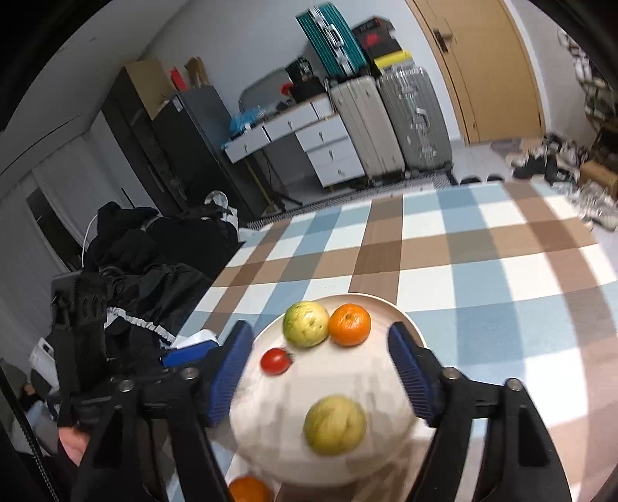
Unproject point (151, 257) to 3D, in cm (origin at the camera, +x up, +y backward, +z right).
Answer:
(3.1, -64.3, -55.8)

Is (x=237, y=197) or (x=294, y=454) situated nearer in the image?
(x=294, y=454)

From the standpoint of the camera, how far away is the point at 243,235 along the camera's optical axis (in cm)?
91.2

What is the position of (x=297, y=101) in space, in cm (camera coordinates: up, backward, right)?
(127.2, -149.5, -17.6)

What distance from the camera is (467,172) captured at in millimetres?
1369

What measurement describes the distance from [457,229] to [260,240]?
441mm

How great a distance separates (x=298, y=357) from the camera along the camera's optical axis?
257mm

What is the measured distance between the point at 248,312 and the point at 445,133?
1702mm

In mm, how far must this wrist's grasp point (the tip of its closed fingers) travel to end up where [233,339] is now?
50

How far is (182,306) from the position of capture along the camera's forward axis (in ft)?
2.027

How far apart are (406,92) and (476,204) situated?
54.91 inches

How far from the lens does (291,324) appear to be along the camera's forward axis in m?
0.241

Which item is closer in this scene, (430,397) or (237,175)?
(430,397)

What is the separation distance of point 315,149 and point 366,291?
1644 millimetres

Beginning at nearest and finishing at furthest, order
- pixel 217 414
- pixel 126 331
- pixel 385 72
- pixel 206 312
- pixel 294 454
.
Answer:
pixel 217 414
pixel 294 454
pixel 206 312
pixel 126 331
pixel 385 72

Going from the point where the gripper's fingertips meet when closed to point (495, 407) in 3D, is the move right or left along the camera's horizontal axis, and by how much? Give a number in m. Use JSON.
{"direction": "right", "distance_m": 0.064}

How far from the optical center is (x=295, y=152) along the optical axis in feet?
6.645

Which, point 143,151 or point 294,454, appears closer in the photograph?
point 294,454

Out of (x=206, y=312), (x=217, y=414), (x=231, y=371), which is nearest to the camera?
(x=217, y=414)

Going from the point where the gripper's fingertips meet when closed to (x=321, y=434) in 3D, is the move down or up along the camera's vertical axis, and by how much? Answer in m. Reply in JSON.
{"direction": "down", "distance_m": 0.084}

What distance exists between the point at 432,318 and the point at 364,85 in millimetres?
1614

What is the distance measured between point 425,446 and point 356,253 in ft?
0.941

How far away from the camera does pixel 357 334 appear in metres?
0.225

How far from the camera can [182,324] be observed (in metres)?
0.609

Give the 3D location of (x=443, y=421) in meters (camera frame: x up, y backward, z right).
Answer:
(-0.047, -0.054, 0.038)

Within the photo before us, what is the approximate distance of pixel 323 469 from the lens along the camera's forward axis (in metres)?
0.152

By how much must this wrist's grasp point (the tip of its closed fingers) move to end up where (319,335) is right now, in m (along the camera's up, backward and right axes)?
(-0.035, -0.110, -0.002)
